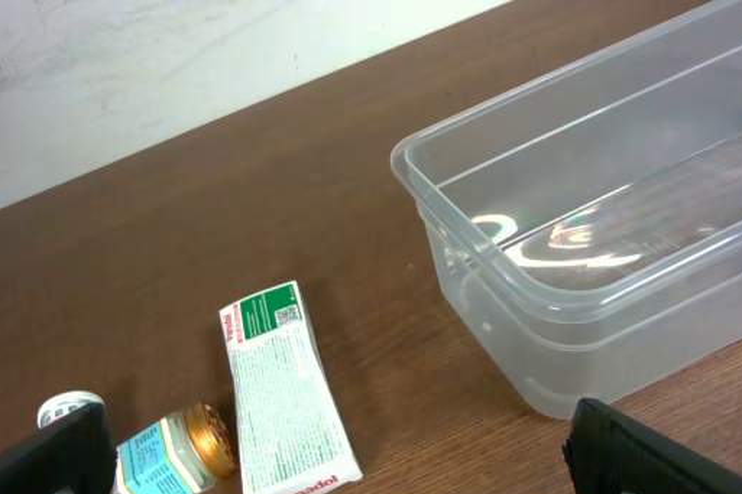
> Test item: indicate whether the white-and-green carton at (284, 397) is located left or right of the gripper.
Left
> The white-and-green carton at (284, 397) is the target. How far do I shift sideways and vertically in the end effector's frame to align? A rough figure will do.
3 cm left, then 9 cm down
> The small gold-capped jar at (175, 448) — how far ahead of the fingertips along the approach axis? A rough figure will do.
8 cm
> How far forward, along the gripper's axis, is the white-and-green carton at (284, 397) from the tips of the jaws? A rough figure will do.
10 cm
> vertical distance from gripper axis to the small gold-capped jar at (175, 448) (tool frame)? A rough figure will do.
10 cm down
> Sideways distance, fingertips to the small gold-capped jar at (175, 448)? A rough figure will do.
8 cm left
